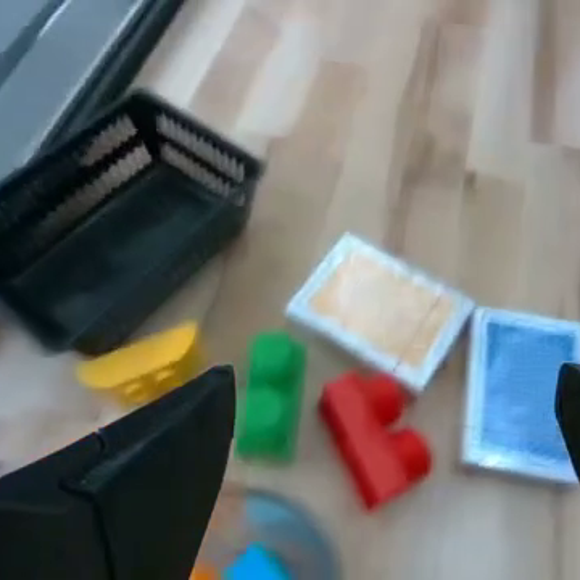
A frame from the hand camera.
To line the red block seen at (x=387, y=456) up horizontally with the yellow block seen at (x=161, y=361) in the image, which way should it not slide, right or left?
Right
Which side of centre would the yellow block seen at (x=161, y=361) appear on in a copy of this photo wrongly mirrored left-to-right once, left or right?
Right
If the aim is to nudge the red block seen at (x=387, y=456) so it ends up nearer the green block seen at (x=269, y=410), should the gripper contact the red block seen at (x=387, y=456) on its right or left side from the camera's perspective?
Right
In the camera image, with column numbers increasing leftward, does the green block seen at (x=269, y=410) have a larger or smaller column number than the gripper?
Larger
